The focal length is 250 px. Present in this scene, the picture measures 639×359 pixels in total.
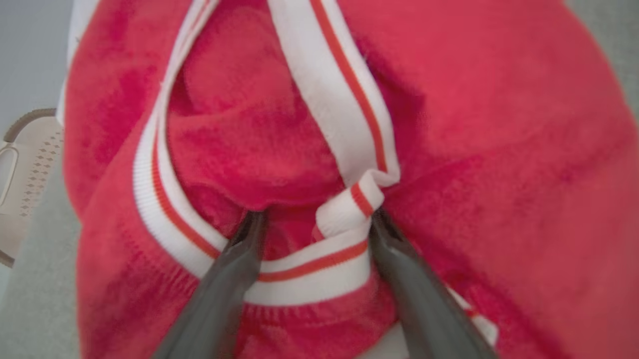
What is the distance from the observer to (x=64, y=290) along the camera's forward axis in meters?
0.149
